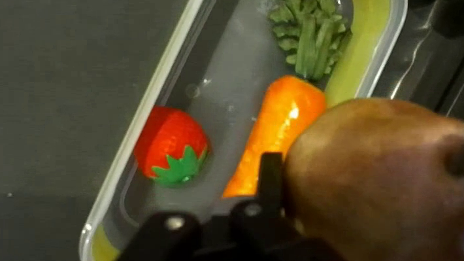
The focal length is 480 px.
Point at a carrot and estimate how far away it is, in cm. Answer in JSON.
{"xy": [294, 98], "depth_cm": 29.1}
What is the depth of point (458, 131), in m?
0.13
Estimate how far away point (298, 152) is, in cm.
14.6
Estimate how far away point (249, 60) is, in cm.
32.1
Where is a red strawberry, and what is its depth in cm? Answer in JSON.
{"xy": [172, 144], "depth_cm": 26.7}
